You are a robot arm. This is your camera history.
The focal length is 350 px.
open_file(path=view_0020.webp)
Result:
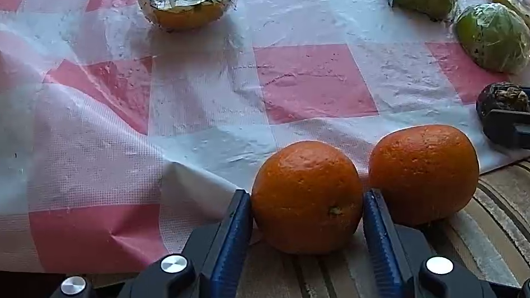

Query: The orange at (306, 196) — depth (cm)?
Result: 10.9
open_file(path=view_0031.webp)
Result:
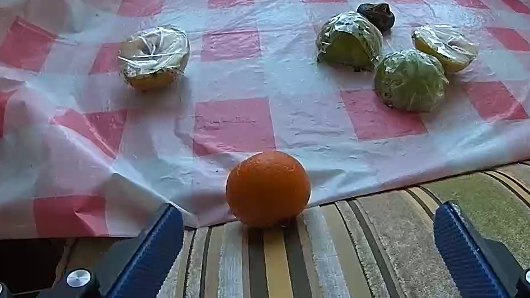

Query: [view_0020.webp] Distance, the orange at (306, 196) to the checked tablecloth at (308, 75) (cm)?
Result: 9.1
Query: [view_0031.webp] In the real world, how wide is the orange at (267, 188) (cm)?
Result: 4.4
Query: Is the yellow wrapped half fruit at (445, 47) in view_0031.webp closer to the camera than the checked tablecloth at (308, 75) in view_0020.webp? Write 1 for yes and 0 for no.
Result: 0
